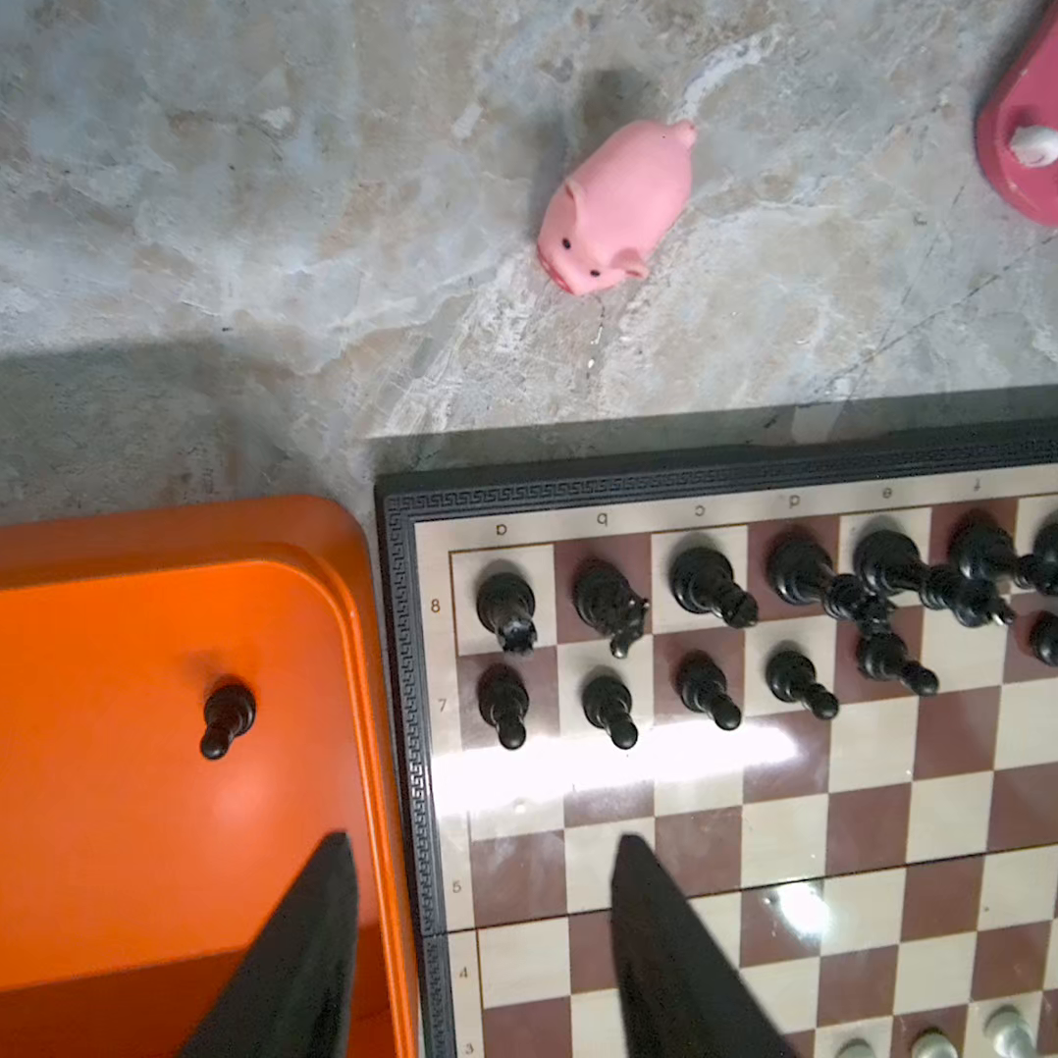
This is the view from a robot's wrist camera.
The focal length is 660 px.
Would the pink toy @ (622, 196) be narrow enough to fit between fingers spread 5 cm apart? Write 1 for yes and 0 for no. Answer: 1
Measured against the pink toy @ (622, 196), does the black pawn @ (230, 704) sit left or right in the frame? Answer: left
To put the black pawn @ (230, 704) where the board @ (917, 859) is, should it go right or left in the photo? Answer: right
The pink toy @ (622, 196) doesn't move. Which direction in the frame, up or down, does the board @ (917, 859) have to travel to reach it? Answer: up
